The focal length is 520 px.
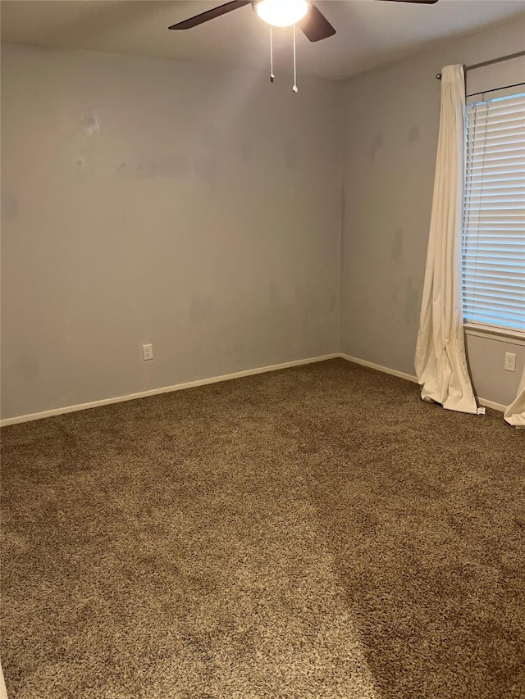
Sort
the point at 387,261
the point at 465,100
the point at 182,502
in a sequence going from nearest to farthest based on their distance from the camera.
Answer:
1. the point at 182,502
2. the point at 465,100
3. the point at 387,261

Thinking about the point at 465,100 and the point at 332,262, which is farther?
the point at 332,262

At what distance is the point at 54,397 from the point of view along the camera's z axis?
363cm

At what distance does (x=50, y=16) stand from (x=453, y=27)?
2.28 meters

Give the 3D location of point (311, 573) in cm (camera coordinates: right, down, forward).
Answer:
(19, 86, 198)

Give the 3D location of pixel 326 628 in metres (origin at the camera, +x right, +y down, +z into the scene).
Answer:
(0.21, 0.92, 1.70)

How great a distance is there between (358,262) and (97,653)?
3570mm

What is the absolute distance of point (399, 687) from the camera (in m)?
1.49

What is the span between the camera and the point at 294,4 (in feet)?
7.43

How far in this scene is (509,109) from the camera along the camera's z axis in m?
3.12

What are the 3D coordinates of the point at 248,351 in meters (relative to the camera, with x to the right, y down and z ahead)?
(-0.12, 0.01, 4.35)

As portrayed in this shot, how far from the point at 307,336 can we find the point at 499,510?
2.54 metres

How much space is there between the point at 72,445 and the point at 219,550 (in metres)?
1.43

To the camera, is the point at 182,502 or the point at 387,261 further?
the point at 387,261

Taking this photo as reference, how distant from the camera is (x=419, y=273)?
3920 millimetres

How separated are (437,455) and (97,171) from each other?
282 cm

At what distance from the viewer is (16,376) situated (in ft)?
11.4

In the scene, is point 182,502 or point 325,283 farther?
point 325,283

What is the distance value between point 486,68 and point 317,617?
10.6 feet

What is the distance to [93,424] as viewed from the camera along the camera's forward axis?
136 inches

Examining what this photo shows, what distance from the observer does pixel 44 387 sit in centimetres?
358

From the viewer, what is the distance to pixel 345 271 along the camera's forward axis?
4621mm

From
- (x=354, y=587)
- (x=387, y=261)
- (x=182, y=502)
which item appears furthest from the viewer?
(x=387, y=261)
